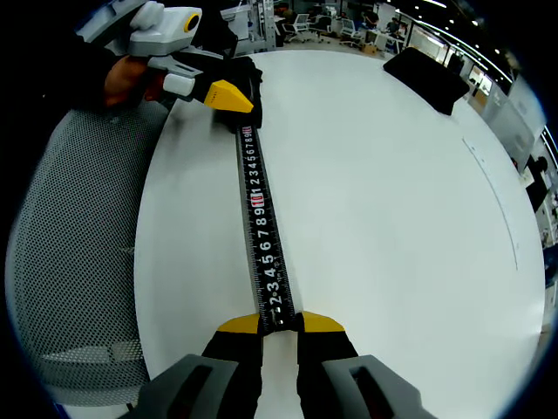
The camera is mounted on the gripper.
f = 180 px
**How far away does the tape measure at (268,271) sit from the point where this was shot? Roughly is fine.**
~12 cm

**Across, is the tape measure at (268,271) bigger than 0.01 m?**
Yes

